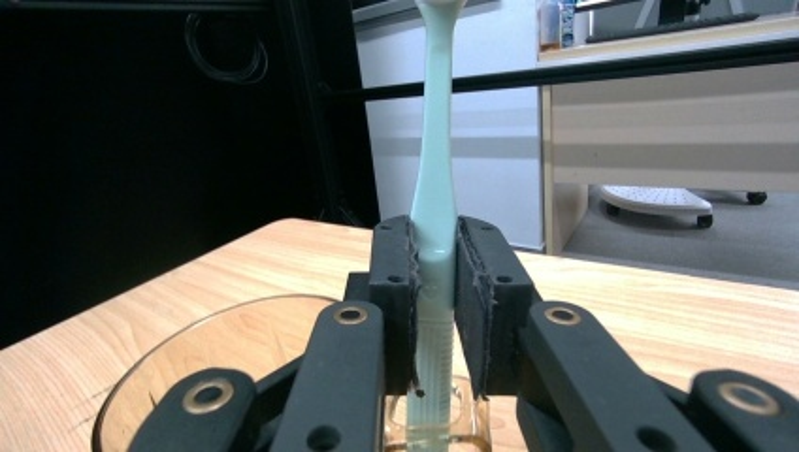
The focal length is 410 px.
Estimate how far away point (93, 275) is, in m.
1.066
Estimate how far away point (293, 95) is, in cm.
141.3
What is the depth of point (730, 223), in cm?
155.2
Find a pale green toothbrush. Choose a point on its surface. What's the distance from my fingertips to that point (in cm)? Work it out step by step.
Where the fingertips would meet: at (431, 249), depth ≈ 11.2 cm
Pale green toothbrush: at (436, 170), depth ≈ 10.2 cm
Forward = object depth − fingertip depth = 10.2 − 11.2 = -1.0 cm
Right of the fingertips ≈ 0.0 cm
Down from the fingertips ≈ -2.0 cm
Distance = √(forward² + right² + down²) = √((-1.0)² + 0.0² + (-2.0)²) = 2.2 cm
